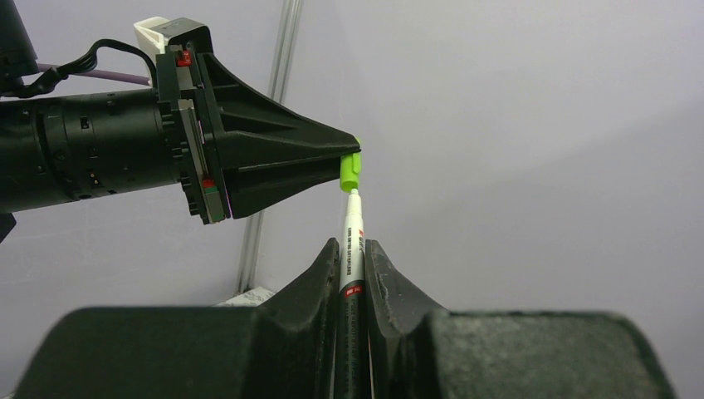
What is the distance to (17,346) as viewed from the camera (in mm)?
534

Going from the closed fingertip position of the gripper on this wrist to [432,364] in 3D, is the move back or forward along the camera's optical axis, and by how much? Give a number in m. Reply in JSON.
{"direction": "back", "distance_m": 0.113}

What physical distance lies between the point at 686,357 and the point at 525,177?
1.262 ft

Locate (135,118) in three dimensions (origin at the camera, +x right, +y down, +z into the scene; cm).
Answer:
(-11.6, -4.5, 18.7)

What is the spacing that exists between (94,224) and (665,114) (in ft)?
3.048

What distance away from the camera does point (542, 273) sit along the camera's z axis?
661mm

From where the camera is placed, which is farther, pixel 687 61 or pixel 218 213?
pixel 687 61

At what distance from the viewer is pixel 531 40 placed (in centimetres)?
62.8

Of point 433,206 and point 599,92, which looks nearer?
point 599,92

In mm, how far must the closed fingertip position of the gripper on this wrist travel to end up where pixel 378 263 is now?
36

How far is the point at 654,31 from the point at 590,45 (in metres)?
0.083

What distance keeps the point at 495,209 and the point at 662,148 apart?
270mm

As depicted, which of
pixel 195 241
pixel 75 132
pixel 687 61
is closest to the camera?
pixel 75 132

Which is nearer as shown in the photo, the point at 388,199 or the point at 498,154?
the point at 498,154

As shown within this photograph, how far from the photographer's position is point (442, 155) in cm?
71.8

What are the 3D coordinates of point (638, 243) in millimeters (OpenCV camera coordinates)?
(473, 66, 592)

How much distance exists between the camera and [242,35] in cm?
74.7

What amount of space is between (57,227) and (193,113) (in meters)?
0.524

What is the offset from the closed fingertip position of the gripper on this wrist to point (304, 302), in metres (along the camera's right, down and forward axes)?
(-0.011, 0.004, -0.066)

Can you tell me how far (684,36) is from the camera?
0.537 meters

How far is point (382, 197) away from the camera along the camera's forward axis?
784mm

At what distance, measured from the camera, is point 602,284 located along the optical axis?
621 mm

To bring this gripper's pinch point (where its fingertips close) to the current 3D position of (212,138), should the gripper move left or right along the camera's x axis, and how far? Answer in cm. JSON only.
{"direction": "left", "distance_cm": 7.0}

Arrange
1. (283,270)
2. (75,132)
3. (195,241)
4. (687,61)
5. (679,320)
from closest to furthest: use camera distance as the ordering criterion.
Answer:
(75,132) < (687,61) < (679,320) < (195,241) < (283,270)

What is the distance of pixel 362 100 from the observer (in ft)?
2.559

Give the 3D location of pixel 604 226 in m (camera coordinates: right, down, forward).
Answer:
(0.428, 0.039, 0.610)

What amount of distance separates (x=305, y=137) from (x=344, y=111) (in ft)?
2.023
